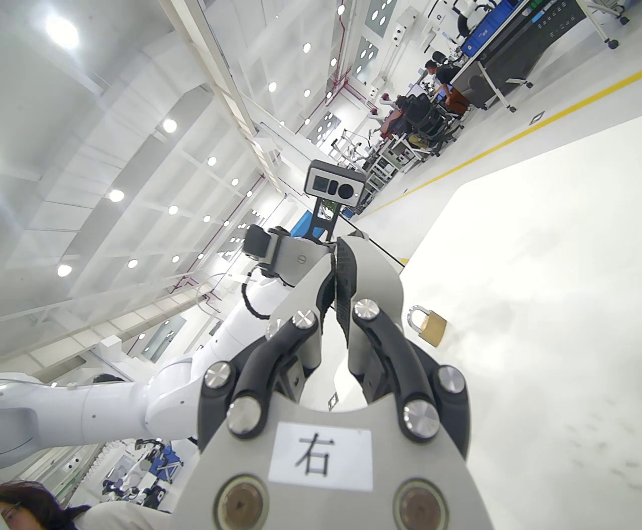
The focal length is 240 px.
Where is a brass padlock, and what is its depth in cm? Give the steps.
Location: (431, 330)
Edge pixels: (418, 334), (434, 311)
Span in pixels = sqrt((434 - 418)^2 + (334 - 311)^2) = 28 px
True span ≈ 4.2 cm
Depth = focal length * true span / span in pixels = 240 * 4.2 / 28 = 36.0 cm
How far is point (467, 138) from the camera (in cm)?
328.4
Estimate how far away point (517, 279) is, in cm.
29.6
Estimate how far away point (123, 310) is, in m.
4.545
